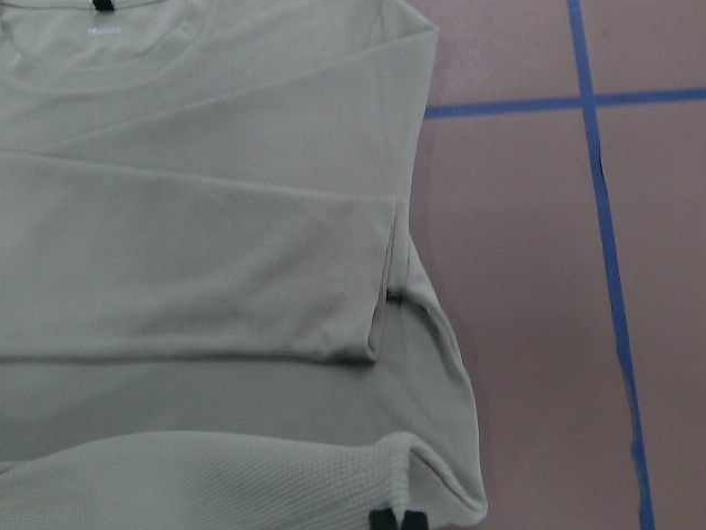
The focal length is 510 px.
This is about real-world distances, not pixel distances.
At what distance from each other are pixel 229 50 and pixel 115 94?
0.10 metres

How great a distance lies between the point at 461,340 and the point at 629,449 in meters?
0.14

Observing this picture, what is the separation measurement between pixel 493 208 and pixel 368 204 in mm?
95

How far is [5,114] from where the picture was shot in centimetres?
41.0

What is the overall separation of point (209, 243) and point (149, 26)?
192 mm

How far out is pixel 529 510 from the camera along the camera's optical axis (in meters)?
0.35

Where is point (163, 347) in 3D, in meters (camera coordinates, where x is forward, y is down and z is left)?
(0.379, 0.061, 0.139)

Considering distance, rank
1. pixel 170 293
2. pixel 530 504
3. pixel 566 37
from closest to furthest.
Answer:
pixel 530 504, pixel 170 293, pixel 566 37

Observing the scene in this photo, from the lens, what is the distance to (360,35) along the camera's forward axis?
1.356 feet

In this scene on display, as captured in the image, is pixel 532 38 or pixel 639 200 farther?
pixel 532 38

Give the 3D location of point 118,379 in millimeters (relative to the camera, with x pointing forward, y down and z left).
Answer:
(376, 83, 171)

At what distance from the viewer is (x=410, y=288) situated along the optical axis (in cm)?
38.0

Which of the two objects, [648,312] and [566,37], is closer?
[648,312]

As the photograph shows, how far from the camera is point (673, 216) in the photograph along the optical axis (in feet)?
1.26

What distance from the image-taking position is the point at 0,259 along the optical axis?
1.289ft

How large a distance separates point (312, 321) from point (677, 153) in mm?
306

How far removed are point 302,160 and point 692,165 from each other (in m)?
0.30

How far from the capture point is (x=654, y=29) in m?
0.41

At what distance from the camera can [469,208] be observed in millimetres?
389

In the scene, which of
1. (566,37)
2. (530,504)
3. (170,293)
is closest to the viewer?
(530,504)

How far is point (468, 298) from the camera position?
378 mm

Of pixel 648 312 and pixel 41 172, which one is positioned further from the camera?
pixel 41 172

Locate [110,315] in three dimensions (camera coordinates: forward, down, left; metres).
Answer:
(0.384, 0.038, 0.180)
